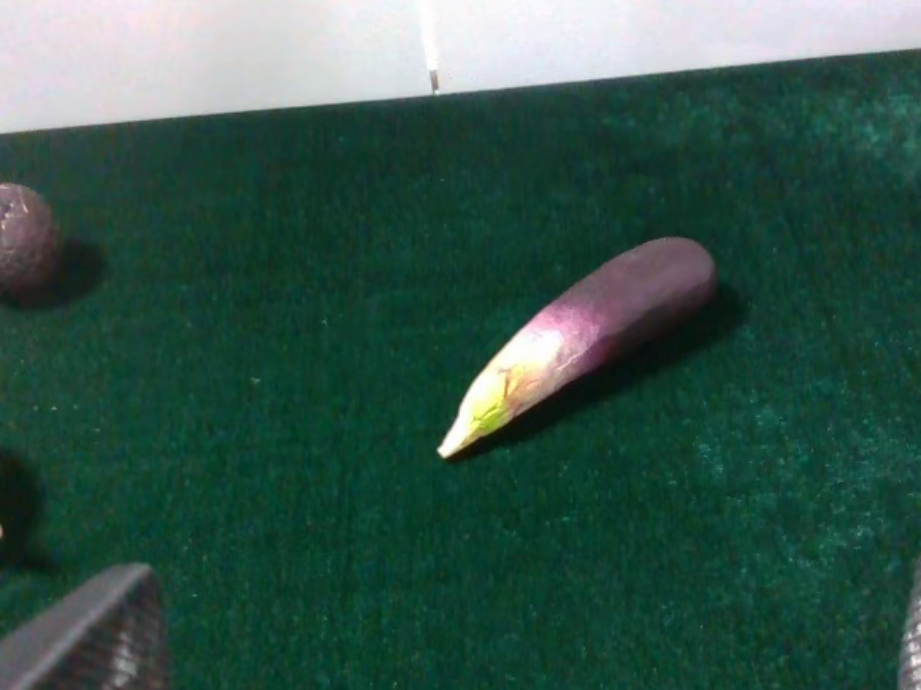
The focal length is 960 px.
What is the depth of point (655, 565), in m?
0.42
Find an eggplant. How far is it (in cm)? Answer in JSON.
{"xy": [579, 335], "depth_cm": 46.7}
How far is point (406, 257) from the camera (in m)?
0.56
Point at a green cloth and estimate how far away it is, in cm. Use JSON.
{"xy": [763, 519], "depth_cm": 43.6}
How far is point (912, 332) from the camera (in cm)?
50.4
